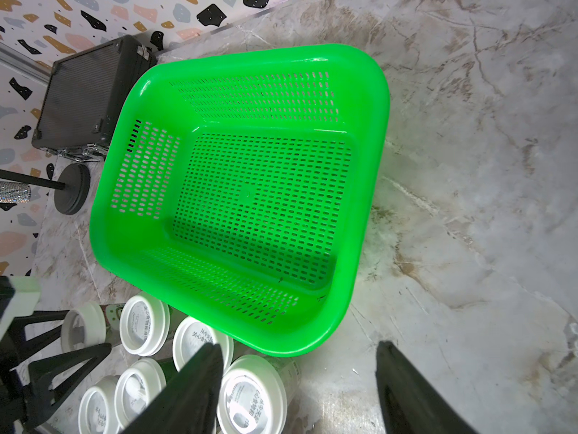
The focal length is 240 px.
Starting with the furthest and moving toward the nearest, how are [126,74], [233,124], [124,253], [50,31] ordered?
[50,31]
[126,74]
[233,124]
[124,253]

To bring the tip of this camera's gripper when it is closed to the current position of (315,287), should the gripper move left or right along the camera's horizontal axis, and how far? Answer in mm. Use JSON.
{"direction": "right", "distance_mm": 27}

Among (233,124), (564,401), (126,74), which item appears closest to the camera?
(564,401)

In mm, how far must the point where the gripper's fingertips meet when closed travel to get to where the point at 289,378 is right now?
194

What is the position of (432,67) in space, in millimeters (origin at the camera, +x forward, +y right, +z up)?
(275, 168, 163)

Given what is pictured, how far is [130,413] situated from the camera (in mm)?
297

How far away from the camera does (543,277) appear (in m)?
0.205

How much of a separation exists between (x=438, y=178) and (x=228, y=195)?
0.910 feet

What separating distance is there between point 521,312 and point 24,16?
93.6 cm

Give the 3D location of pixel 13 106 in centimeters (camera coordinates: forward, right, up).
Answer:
(63.7, -69.0, 25.9)

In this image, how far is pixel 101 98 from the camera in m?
0.481

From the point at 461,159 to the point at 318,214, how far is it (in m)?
0.164

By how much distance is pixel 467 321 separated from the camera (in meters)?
0.224

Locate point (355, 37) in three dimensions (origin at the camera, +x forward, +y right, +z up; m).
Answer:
(0.327, 0.092, 0.229)

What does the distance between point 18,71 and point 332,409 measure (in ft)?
3.199

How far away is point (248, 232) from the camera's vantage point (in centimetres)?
34.7

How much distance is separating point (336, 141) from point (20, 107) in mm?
837

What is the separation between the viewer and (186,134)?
1.380 ft

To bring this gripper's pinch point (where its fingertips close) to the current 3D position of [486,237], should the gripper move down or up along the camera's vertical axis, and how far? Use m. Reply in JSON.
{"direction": "up", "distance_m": 0.032}

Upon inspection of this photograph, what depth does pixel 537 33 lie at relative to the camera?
0.235m

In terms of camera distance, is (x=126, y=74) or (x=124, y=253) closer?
(x=124, y=253)

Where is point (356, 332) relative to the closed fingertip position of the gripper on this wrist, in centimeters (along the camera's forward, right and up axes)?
(17.1, 7.0, -6.9)

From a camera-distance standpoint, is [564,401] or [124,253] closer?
[564,401]

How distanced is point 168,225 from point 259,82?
267mm

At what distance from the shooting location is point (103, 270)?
1.608 ft

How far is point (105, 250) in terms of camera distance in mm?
334

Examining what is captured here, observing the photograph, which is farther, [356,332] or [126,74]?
[126,74]
